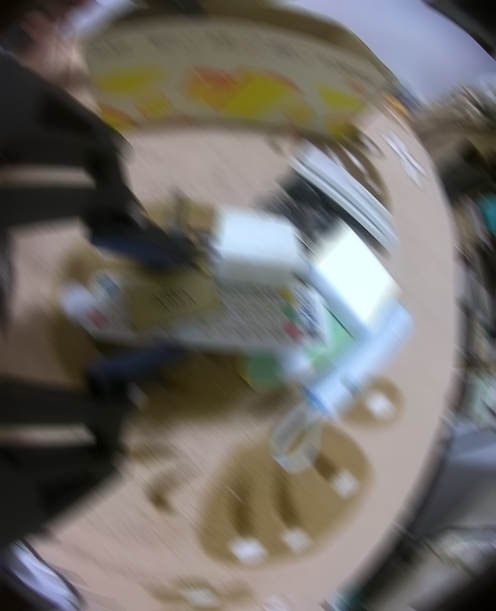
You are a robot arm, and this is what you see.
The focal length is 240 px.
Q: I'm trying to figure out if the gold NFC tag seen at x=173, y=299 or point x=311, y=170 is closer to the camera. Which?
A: The gold NFC tag seen at x=173, y=299.
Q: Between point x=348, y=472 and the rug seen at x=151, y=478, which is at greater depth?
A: Point x=348, y=472.
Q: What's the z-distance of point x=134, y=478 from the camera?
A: Approx. 5 in.
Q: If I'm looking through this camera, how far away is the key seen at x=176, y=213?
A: Approx. 6 in.
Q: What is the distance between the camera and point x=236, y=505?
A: Approx. 5 in.
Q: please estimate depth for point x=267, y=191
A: Approx. 7 in.
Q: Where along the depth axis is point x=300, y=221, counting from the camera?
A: Approx. 6 in.
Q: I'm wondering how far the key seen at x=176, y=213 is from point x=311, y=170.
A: Approx. 4 in.
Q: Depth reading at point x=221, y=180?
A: Approx. 6 in.
